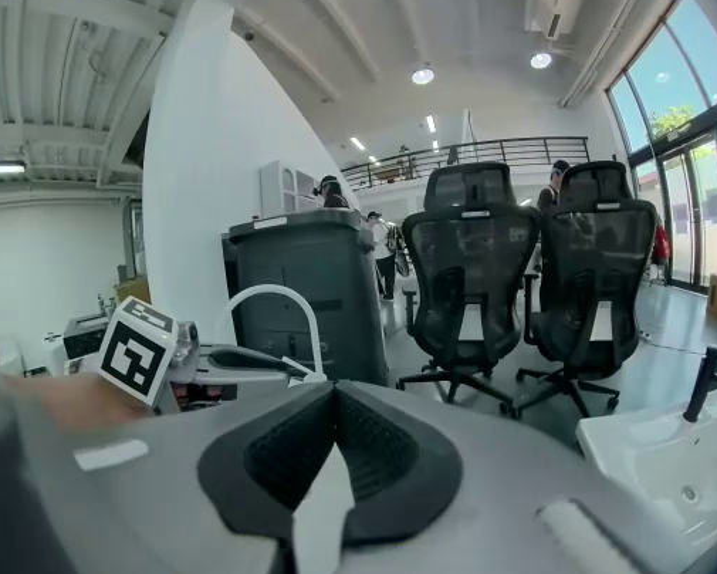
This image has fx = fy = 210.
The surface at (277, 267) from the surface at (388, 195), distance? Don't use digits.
seventeen feet
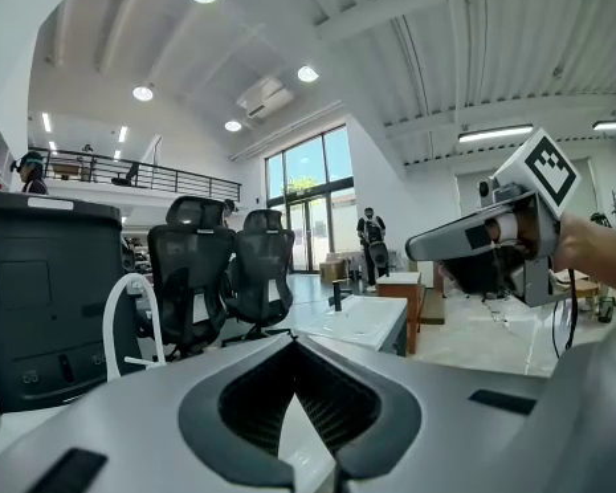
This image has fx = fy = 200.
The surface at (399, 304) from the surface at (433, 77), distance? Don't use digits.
eight feet
